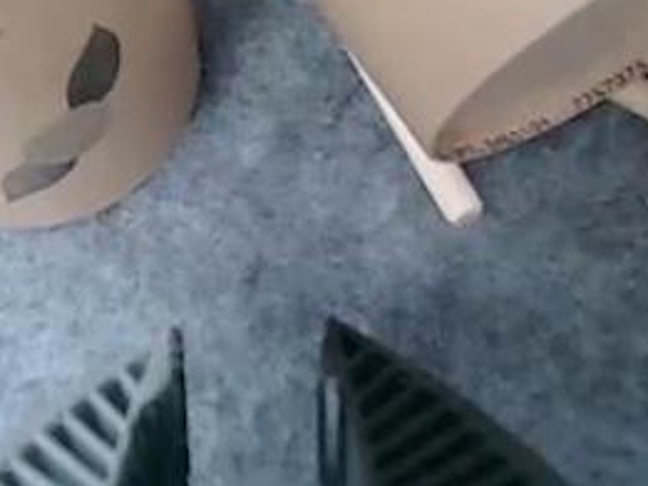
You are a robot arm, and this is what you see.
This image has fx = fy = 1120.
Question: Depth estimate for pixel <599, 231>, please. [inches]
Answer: I'd estimate 6 inches.

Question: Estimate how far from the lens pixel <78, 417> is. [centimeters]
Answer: I'd say 11 centimeters.

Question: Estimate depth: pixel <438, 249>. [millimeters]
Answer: Depth: 160 millimeters.

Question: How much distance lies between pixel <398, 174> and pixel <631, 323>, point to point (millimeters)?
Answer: They're about 39 millimeters apart.

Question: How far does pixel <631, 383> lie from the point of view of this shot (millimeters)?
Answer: That's 153 millimeters.

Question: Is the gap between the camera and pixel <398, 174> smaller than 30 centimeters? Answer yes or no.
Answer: Yes.

